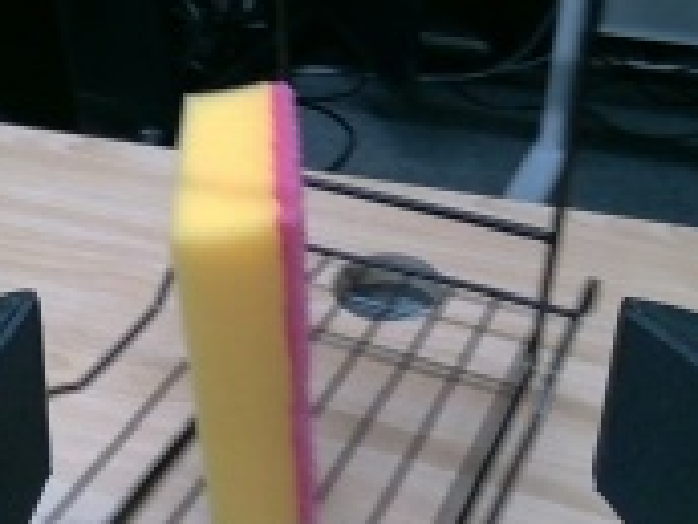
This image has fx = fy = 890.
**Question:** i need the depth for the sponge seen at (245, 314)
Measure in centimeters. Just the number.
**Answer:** 20.1

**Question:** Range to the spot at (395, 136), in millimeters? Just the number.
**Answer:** 1824

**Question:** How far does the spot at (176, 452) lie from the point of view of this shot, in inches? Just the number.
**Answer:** 12.8

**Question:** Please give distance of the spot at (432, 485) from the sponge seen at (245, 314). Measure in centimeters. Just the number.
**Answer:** 14.1

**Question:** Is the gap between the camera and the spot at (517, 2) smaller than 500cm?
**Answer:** Yes.

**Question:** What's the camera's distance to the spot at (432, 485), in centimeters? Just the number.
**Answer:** 31.3

